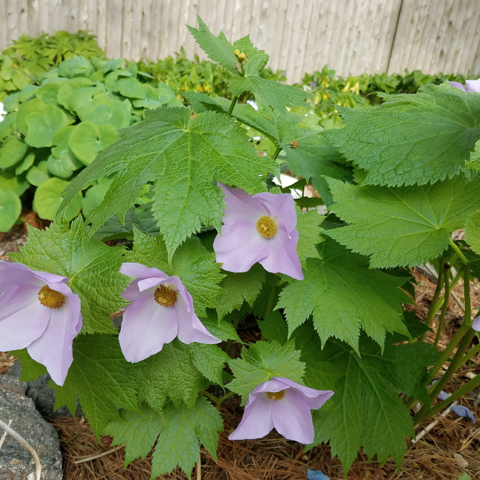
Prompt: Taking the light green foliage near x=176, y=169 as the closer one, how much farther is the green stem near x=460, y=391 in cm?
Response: 10.7cm

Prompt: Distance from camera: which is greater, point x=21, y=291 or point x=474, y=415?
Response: point x=474, y=415

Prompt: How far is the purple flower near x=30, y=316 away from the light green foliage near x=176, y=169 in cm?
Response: 13.7cm

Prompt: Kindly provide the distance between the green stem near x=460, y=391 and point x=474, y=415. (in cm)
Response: 13.3cm

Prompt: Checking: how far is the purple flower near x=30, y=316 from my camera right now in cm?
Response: 41.2cm

